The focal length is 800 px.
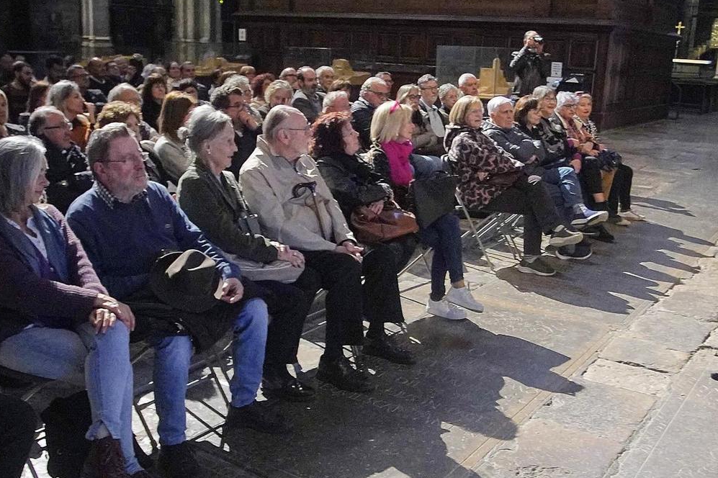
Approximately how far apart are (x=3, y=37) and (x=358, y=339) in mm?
18673

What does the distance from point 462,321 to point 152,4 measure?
17.1 m

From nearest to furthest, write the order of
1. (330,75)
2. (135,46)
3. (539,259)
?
(539,259) < (330,75) < (135,46)

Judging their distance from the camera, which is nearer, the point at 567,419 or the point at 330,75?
the point at 567,419

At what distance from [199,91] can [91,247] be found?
6255 mm

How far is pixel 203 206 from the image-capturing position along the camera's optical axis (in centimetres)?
366

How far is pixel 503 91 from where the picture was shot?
39.5 feet

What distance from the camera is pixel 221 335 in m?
3.36

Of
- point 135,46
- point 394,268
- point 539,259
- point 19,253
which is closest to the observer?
point 19,253

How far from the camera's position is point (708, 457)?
3.23 meters

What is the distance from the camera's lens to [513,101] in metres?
6.31

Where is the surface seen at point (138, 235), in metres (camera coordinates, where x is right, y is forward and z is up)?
(-0.88, 3.30, 0.01)

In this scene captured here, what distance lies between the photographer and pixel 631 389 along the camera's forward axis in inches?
155

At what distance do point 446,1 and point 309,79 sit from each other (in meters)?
7.28

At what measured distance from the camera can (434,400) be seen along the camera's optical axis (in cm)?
379

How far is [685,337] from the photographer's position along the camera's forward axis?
4.69m

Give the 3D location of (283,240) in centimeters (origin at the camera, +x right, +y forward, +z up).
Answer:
(-36, 397, -2)

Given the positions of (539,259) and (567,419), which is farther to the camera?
(539,259)

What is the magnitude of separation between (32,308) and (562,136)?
487cm

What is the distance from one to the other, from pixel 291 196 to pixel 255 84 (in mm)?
6002

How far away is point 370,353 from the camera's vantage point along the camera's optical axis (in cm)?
432

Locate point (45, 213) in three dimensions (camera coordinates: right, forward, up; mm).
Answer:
(-1167, 3115, 87)

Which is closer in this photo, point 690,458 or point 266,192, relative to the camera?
point 690,458
